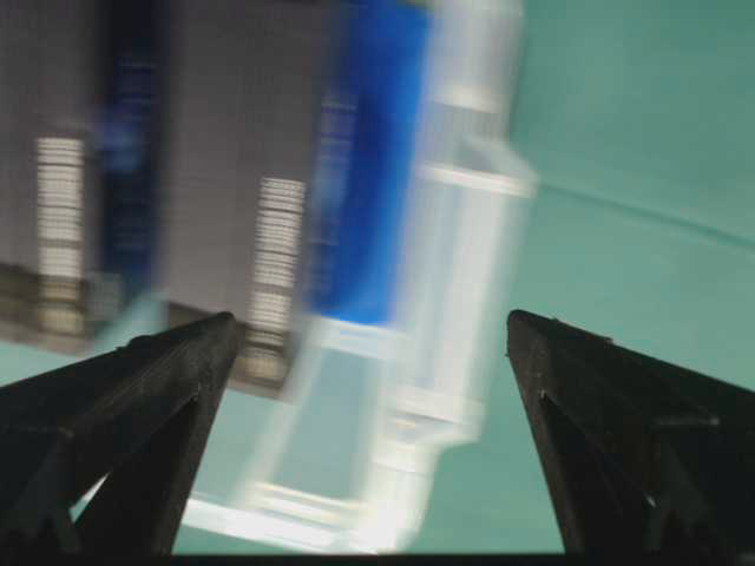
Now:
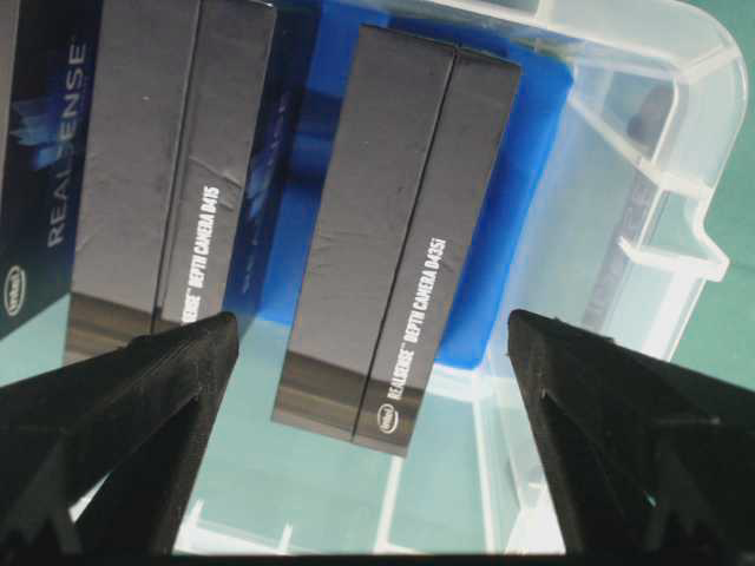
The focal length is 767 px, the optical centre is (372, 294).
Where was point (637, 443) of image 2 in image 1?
on the gripper
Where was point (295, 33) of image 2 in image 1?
out of view
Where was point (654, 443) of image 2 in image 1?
on the gripper
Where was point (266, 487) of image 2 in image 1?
hidden
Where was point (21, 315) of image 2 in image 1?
out of view
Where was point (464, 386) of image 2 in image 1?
[368, 341]
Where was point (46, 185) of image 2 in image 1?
out of view
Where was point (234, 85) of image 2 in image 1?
[68, 36]
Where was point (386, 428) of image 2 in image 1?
[254, 371]
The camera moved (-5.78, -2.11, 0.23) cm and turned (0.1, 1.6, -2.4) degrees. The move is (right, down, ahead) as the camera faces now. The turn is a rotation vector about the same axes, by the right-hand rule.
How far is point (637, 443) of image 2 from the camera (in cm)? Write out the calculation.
In image 1: it moves with the camera, so can't triangulate
Depth ≈ 10.1 cm
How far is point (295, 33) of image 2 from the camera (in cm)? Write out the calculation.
In image 1: out of view, so can't triangulate
Depth ≈ 27.3 cm
